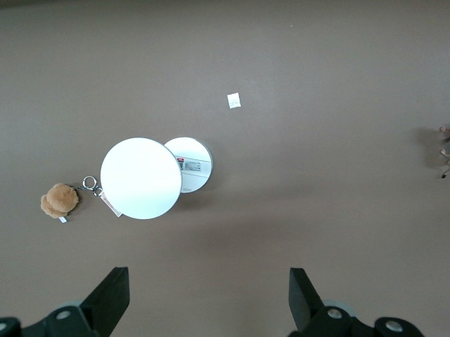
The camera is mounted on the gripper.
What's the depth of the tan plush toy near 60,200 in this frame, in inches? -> Around 22.7 in
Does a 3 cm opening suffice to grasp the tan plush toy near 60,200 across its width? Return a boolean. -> False
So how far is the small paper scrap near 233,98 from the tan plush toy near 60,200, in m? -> Around 0.430 m
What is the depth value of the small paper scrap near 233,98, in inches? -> Around 22.8 in
